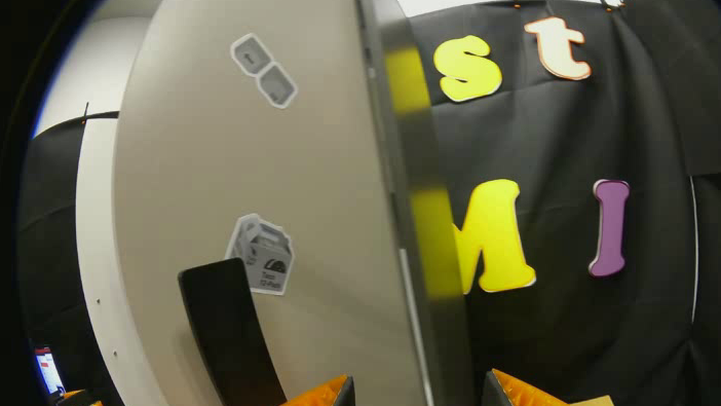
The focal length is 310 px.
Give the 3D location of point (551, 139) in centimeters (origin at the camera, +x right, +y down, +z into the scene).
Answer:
(48.6, -22.6, 69.8)

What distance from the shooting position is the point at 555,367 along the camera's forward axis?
2.118 feet

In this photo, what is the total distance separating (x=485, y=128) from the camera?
0.77 metres

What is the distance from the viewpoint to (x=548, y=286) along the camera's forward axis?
0.68 meters

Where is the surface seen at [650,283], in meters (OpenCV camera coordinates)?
(0.818, 0.194, 0.551)

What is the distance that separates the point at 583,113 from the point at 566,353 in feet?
2.61

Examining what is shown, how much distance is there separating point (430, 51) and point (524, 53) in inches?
11.27

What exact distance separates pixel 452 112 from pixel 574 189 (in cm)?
40.5

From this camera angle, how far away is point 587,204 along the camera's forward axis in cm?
65.5

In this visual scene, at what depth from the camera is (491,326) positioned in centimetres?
72.9

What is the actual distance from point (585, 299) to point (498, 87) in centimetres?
71.7

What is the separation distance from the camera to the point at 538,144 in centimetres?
71.2

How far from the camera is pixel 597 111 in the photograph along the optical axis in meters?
0.65

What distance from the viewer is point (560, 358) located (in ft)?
2.11

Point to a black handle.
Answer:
(227, 335)
